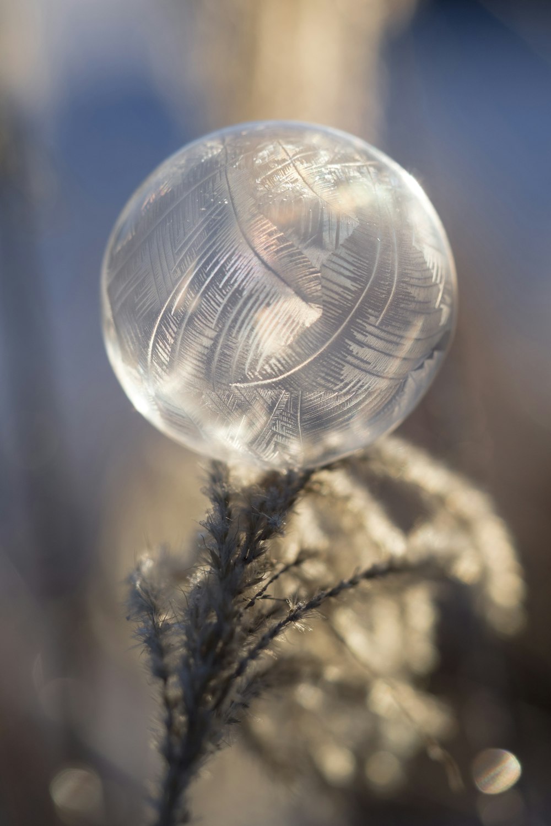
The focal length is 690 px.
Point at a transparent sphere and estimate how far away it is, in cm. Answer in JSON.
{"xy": [277, 295], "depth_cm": 7.4}
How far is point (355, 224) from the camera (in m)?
0.076
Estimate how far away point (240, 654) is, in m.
0.082
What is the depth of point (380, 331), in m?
0.078
